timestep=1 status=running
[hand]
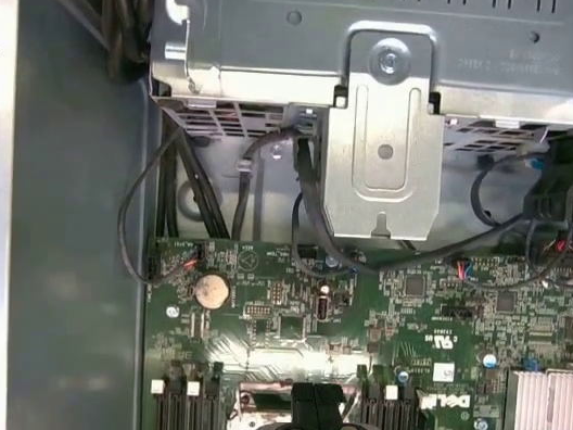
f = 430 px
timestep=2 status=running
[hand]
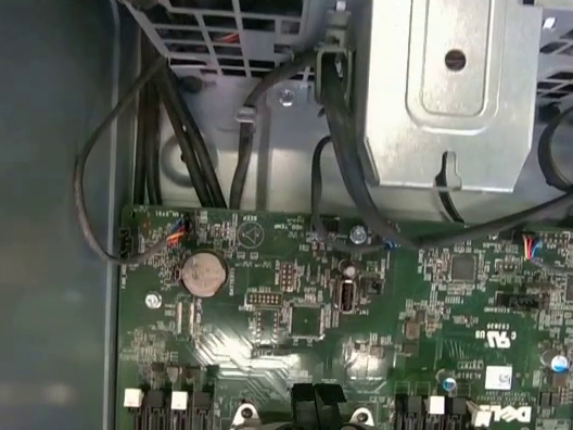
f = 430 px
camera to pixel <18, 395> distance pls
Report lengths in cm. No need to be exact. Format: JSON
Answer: {"value_cm": 13}
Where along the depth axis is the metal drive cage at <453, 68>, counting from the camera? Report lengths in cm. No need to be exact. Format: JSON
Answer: {"value_cm": 12}
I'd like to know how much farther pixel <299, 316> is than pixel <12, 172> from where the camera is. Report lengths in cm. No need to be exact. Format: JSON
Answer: {"value_cm": 8}
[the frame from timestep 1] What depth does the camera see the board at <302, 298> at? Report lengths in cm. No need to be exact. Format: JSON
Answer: {"value_cm": 26}
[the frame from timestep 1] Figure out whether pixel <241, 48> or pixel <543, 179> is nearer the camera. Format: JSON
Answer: {"value": "pixel <241, 48>"}
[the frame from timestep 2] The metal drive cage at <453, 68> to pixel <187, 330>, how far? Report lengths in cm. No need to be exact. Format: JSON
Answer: {"value_cm": 16}
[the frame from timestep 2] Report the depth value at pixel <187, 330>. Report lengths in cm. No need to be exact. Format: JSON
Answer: {"value_cm": 20}
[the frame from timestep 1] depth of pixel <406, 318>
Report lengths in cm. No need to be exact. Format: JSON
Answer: {"value_cm": 26}
